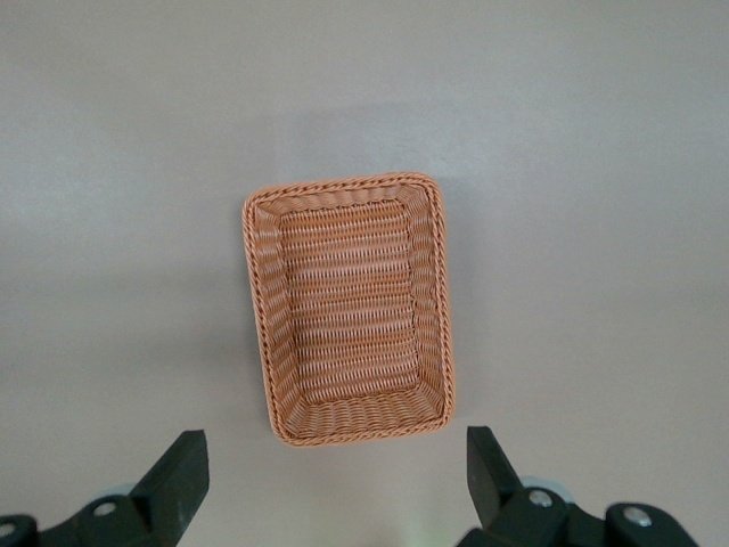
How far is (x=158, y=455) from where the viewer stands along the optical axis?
2.107ft

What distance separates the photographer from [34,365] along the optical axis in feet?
2.014

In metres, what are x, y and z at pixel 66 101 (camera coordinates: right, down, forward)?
(-0.385, -0.222, 0.559)

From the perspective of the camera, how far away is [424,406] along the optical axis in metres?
0.615

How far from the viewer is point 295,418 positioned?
1.997 feet

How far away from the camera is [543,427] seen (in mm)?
659

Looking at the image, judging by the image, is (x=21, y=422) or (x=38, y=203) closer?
(x=38, y=203)

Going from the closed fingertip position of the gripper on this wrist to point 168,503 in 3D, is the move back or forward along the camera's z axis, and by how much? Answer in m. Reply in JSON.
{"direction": "back", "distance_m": 0.045}

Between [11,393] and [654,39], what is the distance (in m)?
1.001

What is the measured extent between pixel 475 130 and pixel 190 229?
403mm

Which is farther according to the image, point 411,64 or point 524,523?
point 411,64

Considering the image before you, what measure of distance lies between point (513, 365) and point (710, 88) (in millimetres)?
457

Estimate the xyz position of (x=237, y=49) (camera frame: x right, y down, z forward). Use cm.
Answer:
(-16.5, -28.7, 55.6)

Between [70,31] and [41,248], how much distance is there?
0.281m

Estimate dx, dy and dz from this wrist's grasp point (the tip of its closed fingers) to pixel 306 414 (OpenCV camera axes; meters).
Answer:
(-0.075, 0.137, 0.460)

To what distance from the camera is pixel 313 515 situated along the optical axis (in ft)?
2.197

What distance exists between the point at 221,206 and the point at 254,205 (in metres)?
0.076

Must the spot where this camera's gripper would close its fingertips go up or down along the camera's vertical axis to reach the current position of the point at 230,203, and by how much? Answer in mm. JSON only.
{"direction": "up", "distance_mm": 156}

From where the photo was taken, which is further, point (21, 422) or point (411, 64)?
point (21, 422)

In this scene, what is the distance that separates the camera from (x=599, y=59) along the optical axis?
57.4cm

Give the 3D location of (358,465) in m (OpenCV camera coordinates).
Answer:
(-0.014, 0.285, 0.659)

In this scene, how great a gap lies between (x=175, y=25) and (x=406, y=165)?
1.113 feet

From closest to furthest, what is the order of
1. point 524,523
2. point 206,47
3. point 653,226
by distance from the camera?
point 524,523, point 206,47, point 653,226

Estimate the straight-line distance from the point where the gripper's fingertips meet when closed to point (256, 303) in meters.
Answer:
0.409

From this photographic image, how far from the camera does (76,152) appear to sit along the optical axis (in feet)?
1.868

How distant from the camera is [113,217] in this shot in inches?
23.05

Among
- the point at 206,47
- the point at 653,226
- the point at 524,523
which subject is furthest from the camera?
the point at 653,226
